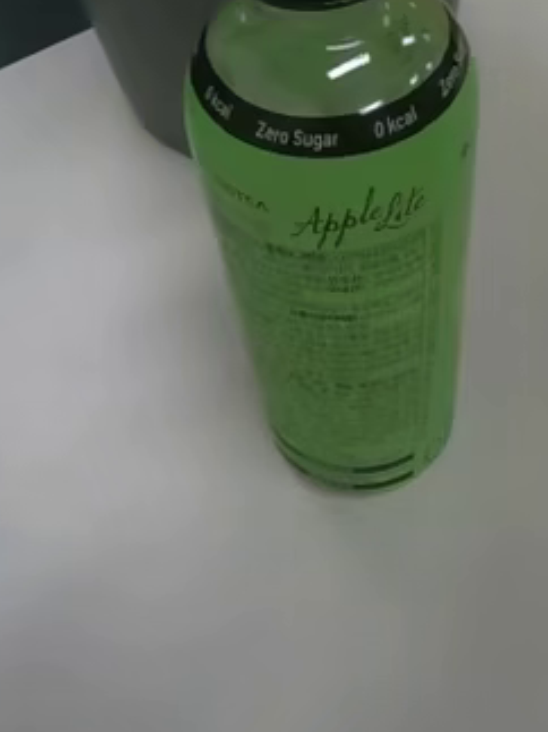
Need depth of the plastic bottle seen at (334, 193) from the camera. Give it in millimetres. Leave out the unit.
167
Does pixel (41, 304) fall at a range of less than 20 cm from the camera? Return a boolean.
False
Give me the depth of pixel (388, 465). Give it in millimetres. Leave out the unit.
277
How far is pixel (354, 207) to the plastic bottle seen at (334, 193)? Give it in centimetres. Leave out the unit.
0.5
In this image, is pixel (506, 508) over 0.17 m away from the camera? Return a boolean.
True
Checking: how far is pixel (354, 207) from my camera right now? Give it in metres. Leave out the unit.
0.169
